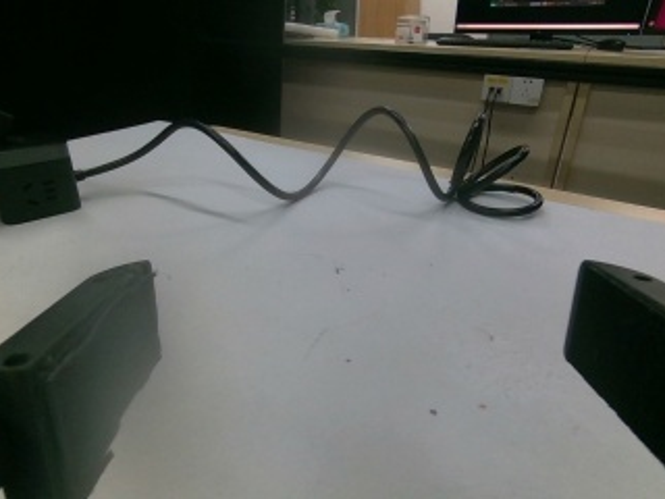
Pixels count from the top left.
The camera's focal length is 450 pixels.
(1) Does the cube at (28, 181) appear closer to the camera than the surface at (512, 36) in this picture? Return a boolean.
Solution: True
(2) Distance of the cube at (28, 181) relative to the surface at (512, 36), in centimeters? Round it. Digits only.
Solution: 161
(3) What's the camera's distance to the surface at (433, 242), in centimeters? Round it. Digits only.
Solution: 33
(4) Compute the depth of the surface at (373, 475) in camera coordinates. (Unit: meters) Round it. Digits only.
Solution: 0.16
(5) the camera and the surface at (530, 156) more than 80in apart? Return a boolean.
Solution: False
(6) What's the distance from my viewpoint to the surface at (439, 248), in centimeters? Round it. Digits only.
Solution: 33
